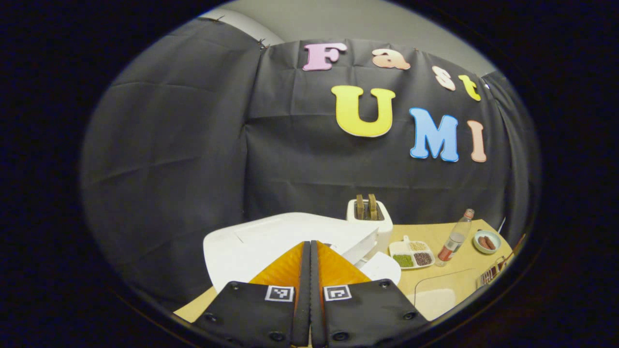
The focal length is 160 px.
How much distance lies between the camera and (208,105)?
25.11 inches

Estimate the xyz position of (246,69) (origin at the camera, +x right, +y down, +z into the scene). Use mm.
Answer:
(-455, -888, 809)

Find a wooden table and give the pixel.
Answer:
(445,276)

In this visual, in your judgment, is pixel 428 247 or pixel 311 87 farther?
pixel 311 87

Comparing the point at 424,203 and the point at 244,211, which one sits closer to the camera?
the point at 424,203

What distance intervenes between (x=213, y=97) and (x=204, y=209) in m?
0.723

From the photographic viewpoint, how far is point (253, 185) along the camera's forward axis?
0.947 meters

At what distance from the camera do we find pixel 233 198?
0.884m

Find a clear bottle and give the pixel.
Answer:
[454,237]

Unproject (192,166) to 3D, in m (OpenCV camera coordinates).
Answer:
(-0.589, -0.056, 0.618)

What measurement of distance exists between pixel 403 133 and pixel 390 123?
0.294ft

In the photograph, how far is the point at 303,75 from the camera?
804 mm

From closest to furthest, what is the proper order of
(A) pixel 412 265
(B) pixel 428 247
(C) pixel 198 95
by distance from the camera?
(A) pixel 412 265
(B) pixel 428 247
(C) pixel 198 95

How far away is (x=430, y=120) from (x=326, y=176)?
2.355 ft

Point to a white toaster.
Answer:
(370, 219)

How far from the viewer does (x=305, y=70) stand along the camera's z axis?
2.617ft

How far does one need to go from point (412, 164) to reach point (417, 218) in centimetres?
36.4

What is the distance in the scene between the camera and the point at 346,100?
0.743 m

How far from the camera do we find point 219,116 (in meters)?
0.725

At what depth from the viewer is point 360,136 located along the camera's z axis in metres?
0.746
